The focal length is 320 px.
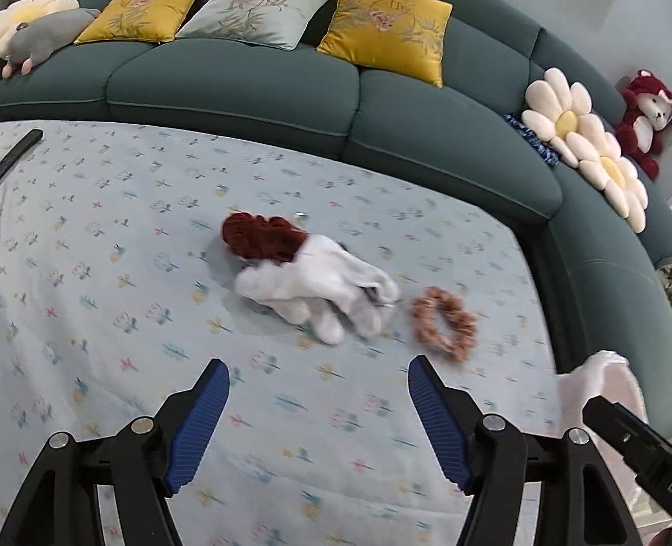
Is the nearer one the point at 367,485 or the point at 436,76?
the point at 367,485

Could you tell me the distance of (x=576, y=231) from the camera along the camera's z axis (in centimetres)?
72.5

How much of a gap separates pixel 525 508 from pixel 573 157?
4.257ft

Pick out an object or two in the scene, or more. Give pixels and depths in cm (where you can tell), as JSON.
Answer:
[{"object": "floral tablecloth", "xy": [84, 303], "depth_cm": 21.1}, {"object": "pink scrunchie", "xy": [443, 322], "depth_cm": 30.6}, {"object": "white glove", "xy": [316, 293], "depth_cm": 24.5}, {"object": "white liner", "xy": [598, 384]}, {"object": "dark red scrunchie", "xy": [261, 235], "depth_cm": 25.8}, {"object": "teal sofa", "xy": [264, 87], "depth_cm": 66.5}]

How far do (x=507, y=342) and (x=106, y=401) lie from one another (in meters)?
0.392

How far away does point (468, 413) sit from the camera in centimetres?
8.2

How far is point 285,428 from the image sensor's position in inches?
8.28

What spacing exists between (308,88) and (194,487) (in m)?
0.805

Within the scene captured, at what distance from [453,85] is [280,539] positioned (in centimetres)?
133.1

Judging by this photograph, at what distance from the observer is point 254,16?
0.720m

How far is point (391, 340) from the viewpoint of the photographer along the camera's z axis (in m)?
0.280

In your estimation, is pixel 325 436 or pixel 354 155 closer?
pixel 325 436

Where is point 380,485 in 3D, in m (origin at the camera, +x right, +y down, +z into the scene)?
(0.036, 0.161, 0.200)

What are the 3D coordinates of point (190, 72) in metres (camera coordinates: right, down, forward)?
(-0.366, -0.521, 0.634)

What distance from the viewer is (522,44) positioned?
0.943 meters

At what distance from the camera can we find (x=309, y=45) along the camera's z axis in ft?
2.890

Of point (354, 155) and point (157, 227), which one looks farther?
point (354, 155)

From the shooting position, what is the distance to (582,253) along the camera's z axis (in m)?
0.682
